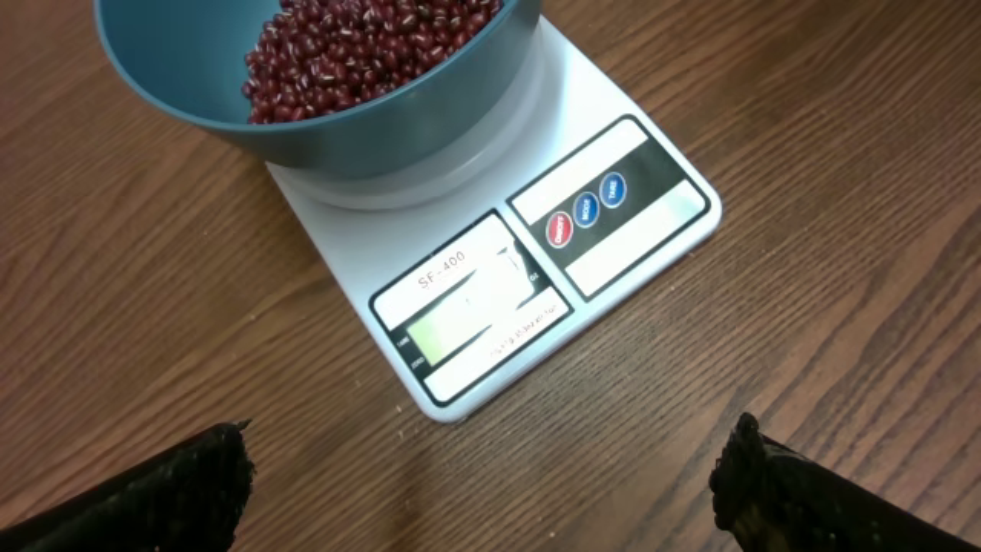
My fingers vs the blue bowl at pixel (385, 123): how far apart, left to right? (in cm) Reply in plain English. Taken left-right from the claw, the blue bowl at pixel (385, 123) is located 3.2 centimetres left.
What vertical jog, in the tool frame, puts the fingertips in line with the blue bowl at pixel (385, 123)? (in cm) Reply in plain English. For the arm to point straight at the blue bowl at pixel (385, 123), its up/down shift in the end effector's frame is 4.8 centimetres up.
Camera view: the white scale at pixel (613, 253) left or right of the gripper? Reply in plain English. To grasp the white scale at pixel (613, 253), the jaws have to slide right.
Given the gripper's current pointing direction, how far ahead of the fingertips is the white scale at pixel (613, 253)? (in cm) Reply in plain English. Moving straight along its axis, the tool tip reaches the level of the white scale at pixel (613, 253) after 11.8 centimetres.
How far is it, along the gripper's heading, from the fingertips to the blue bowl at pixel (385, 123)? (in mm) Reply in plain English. Depth-wise, along the approach, the blue bowl at pixel (385, 123) lies in front of the fingers by 85 millimetres.
